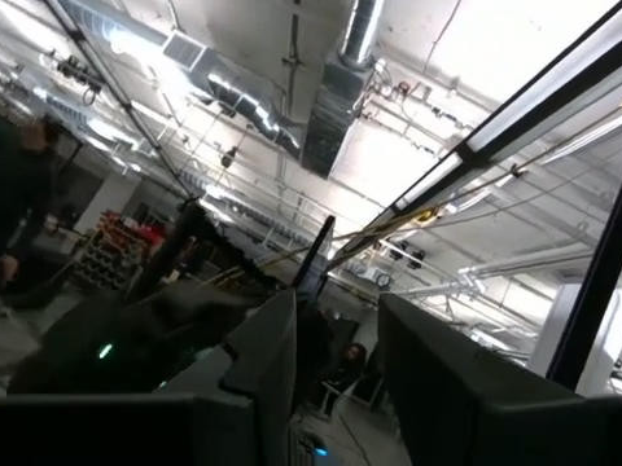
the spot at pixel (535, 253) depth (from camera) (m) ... 3.915
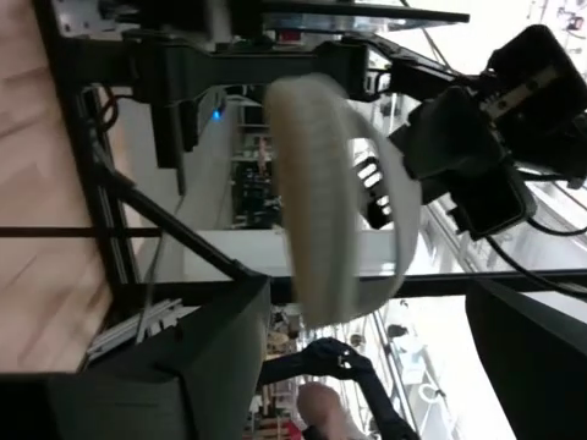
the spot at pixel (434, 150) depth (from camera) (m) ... 0.246
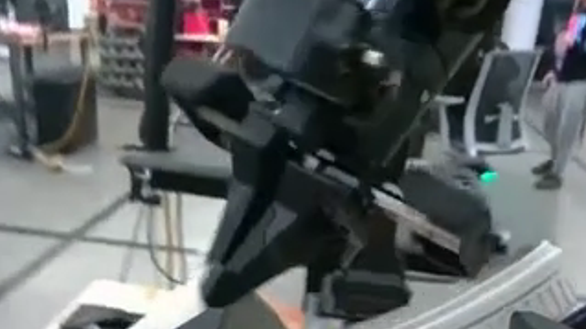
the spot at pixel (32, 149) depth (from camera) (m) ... 4.353
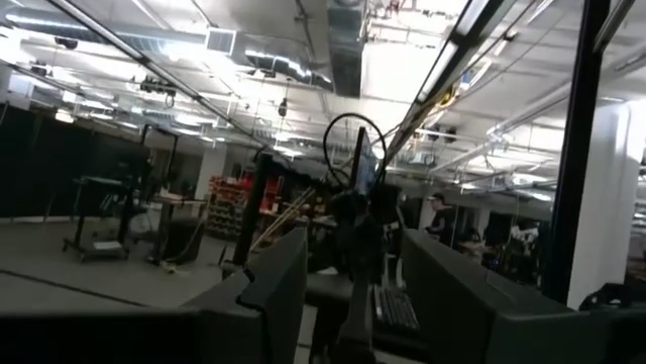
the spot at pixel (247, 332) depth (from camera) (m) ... 0.050
